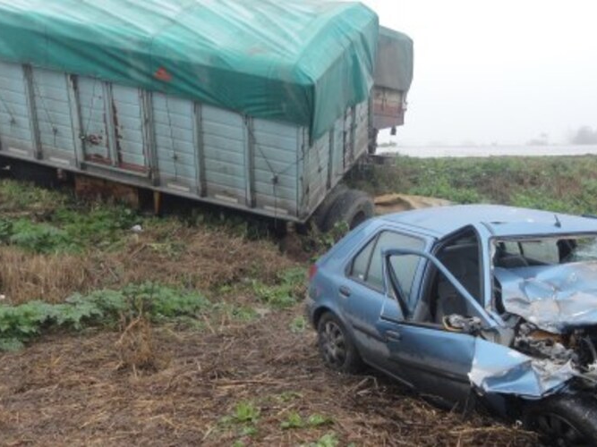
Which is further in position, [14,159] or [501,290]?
[14,159]

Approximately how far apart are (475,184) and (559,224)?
10.5m

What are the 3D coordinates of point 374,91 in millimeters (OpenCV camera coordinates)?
(1512, -2623, 14477)

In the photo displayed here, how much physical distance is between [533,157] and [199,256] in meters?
11.3

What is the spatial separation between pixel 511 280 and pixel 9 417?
138 inches

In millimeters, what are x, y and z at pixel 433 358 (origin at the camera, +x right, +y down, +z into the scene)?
(862, 864, 4639)

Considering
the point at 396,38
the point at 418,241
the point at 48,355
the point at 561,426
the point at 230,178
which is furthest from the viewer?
the point at 396,38

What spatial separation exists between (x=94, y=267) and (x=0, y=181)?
4.89 meters

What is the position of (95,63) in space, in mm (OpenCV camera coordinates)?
(-2884, -2281, 10409)

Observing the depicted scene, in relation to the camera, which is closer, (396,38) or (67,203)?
(67,203)

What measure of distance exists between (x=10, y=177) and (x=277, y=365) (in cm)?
834

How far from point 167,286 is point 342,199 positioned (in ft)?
11.7

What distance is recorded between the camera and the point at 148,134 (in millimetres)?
10412

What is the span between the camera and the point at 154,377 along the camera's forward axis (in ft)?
18.5

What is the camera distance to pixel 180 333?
696 centimetres

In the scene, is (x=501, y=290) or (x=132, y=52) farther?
(x=132, y=52)

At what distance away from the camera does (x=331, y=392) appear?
17.3ft

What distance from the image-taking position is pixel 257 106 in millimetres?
9424

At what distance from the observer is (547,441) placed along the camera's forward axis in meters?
4.11

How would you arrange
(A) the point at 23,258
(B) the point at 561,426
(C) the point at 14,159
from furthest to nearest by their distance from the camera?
(C) the point at 14,159, (A) the point at 23,258, (B) the point at 561,426

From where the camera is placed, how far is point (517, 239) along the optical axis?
4.87 m

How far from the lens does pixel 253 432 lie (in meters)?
4.51

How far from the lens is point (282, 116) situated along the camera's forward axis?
9.31 m
